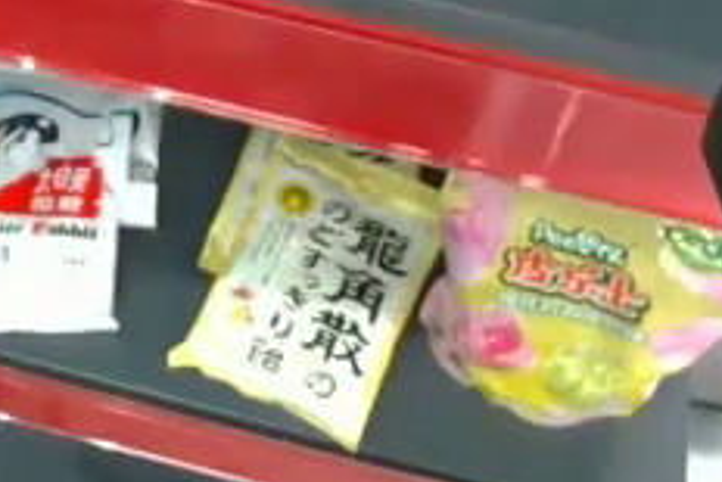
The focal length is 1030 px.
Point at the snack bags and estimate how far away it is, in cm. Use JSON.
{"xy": [315, 296], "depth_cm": 67.7}
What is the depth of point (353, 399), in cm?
65.1
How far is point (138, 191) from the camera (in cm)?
70.2
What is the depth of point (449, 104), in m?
0.298
